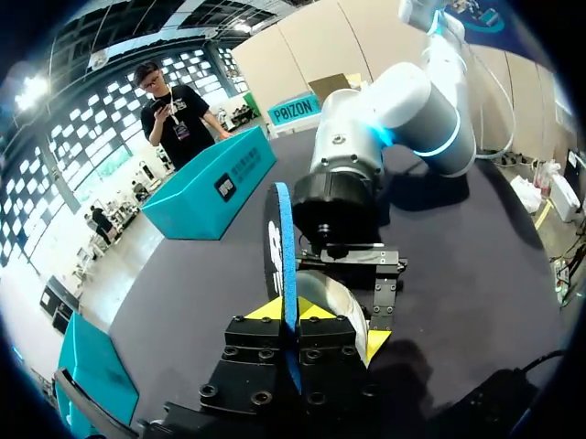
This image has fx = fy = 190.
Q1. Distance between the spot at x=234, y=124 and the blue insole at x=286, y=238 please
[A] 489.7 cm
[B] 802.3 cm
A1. [B]

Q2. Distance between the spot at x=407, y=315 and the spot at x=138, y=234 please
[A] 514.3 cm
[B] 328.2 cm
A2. [A]

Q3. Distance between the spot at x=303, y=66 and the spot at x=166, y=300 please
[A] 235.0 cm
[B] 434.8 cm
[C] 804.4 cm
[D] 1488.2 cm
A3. [A]

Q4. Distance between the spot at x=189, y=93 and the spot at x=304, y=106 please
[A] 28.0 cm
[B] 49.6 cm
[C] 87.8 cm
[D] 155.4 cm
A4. [C]

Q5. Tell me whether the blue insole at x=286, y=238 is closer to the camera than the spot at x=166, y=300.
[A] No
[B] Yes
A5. [B]

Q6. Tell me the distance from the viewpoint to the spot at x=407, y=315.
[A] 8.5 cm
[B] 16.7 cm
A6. [B]

